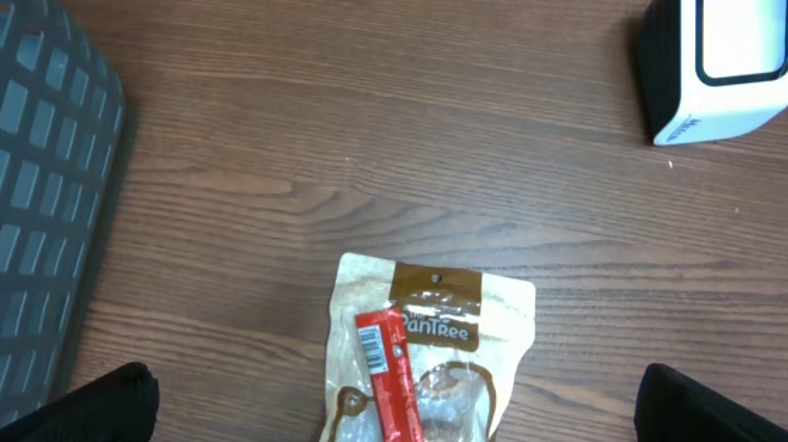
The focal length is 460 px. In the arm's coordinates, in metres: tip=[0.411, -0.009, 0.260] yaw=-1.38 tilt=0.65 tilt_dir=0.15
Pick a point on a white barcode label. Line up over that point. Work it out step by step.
White barcode label: pixel (368, 333)
Where the gripper would land: (378, 340)
Gap right in the image ≈ -0.007 m
Gap up in the image ≈ 0.005 m
Image right, in the arm's axes = (cos(yaw), sin(yaw)) = (cos(-1.38), sin(-1.38)) = (0.190, -0.982)
Image up, in the arm's axes = (-sin(yaw), cos(yaw)) = (0.982, 0.190)
Move = gap right × image right + gap up × image up = -0.007 × (0.190, -0.982) + 0.005 × (0.982, 0.190) = (0.004, 0.008) m
Target = tip + move = (0.411, -0.009) + (0.004, 0.008) = (0.415, -0.001) m
Distance to move = √(0.004² + 0.008²) = 0.009 m
Lined up to begin with (within 0.02 m)? 0.009 < 0.02, so yes
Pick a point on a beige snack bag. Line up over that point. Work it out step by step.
Beige snack bag: pixel (468, 309)
Where the gripper would land: (378, 340)
Gap right in the image ≈ 0.068 m
Gap up in the image ≈ 0.023 m
Image right, in the arm's axes = (cos(yaw), sin(yaw)) = (cos(-1.38), sin(-1.38)) = (0.190, -0.982)
Image up, in the arm's axes = (-sin(yaw), cos(yaw)) = (0.982, 0.190)
Move = gap right × image right + gap up × image up = 0.068 × (0.190, -0.982) + 0.023 × (0.982, 0.190) = (0.036, -0.062) m
Target = tip + move = (0.411, -0.009) + (0.036, -0.062) = (0.447, -0.071) m
Distance to move = √(0.036² + (-0.062)²) = 0.072 m
Lined up to begin with (within 0.02 m)? 0.072 ≥ 0.02, so no
